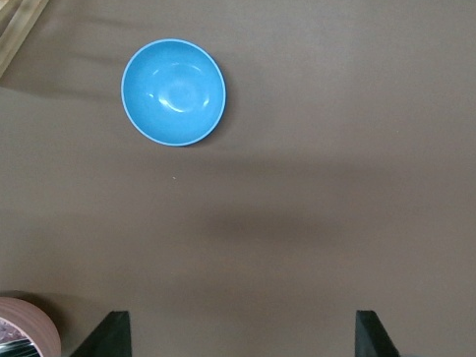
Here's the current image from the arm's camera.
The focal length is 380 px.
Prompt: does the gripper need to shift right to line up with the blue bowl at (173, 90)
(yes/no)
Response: No.

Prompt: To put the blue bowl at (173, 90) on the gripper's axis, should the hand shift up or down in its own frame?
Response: Up.

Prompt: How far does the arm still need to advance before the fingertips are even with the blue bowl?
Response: Approx. 37.9 centimeters.

